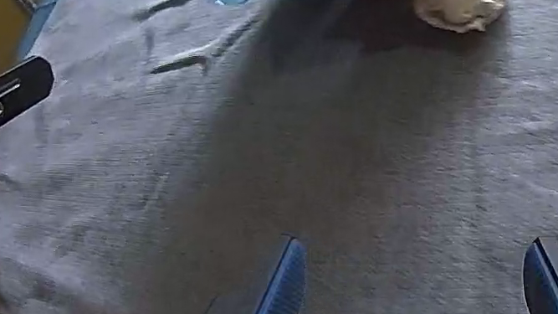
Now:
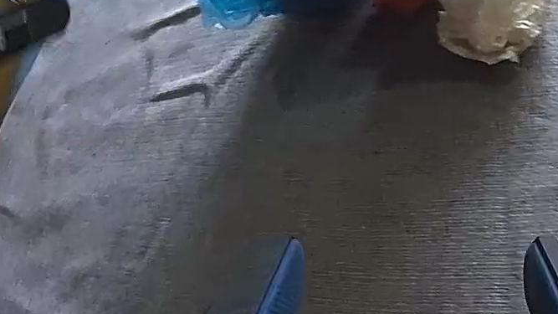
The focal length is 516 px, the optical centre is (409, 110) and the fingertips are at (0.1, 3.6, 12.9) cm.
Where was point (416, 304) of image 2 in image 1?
[392, 233]
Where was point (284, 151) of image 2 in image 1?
[276, 110]
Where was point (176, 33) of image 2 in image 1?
[176, 14]
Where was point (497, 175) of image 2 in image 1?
[464, 124]
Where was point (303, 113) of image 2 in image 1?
[293, 78]
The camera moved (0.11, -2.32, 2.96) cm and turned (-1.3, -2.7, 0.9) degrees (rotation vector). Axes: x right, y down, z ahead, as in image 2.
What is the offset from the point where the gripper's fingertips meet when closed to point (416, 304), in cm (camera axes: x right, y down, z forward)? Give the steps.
In image 1: (392, 233)
Lens distortion: too large to triangulate
Estimated depth ≈ 16.7 cm
Right of the camera ≈ 0.2 cm
Down from the camera ≈ 6.6 cm
Offset = (right, down, depth) − fingertips = (0.2, 6.6, 16.7) − (0.1, 3.6, 12.9) = (0.1, 3.0, 3.8) cm
Between the fingers? no
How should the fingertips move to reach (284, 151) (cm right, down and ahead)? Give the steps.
In image 1: (276, 110)
Lens distortion: small
Corrected for the turn = (276, 110) rotated by (1.3, 2.7, -0.9) degrees = (302, 100)
Shift in y = 100 − 151 = -51 px
Pixels from centre = 100 − 110 = -10 px
Depth = (focal length × move down − pixels from centre × move ahead) / shift = (516 × (-2.32) − (-10) × 2.96) / (-51) = (-1197.12 − (-29.6)) / (-51) = -1167.52 / (-51) = 22.9 cm
Right of the camera = (x − centre x) × depth / focal length = (284 − 409) × 22.9 / 516 = -5.5 cm
Down from the camera = (y − centre y) × depth / focal length = (151 − 110) × 22.9 / 516 = 1.8 cm
Offset = (right, down, depth) − fingertips = (-5.5, 1.8, 22.9) − (0.1, 3.6, 12.9) = (-5.6, -1.8, 10.0) cm
Between the fingers? no
